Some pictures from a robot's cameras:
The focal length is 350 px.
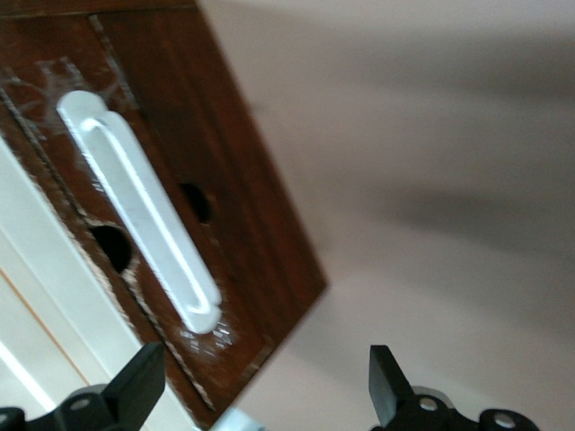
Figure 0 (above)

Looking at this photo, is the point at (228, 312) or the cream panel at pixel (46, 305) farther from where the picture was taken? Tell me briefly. Probably the point at (228, 312).
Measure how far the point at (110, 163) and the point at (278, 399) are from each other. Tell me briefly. Straight line: 67.7 centimeters.
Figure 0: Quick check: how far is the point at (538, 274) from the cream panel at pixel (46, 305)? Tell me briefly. It's about 39.0 centimeters.
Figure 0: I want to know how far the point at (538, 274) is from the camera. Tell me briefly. Approximately 29.4 centimeters.
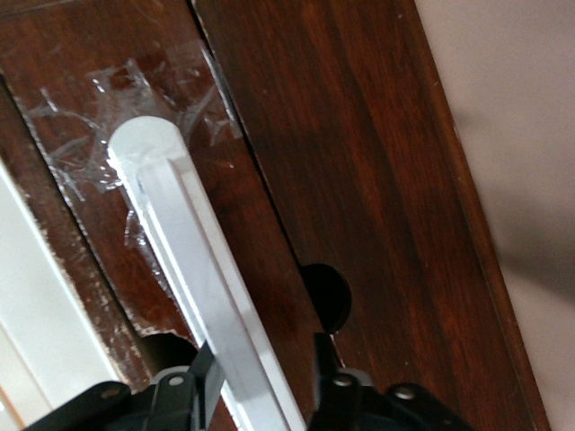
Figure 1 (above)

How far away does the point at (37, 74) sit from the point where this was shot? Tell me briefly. That's 14.3 centimeters.
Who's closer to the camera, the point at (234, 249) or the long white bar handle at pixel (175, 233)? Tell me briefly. The long white bar handle at pixel (175, 233) is closer.
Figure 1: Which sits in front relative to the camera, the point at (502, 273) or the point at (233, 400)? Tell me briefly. It's the point at (233, 400).
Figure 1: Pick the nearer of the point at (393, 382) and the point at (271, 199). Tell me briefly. The point at (271, 199).
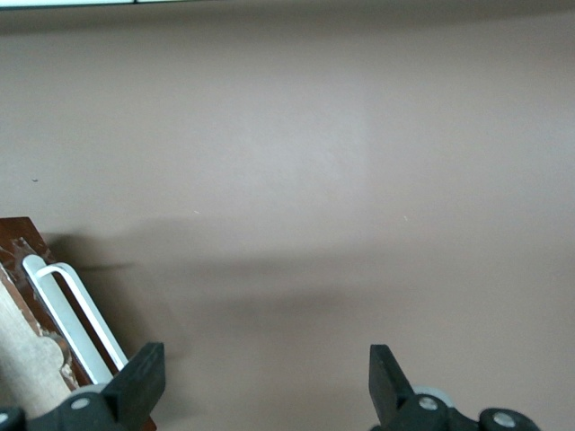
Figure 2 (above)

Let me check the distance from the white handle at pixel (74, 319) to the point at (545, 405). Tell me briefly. They're about 75.2 centimeters apart.
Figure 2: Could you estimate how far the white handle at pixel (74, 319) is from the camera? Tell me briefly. Its depth is about 41.7 centimeters.
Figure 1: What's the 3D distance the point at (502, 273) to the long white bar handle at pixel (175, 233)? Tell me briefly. ~20.6 centimeters
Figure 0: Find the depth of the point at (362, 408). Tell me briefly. Around 57.6 centimeters.
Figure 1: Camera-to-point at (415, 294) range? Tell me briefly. The camera is 21.7 centimeters from the point at (415, 294).
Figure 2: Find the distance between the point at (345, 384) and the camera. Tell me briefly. Roughly 59.5 centimeters.
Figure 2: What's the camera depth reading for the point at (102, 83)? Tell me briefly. Close to 53.6 centimeters.
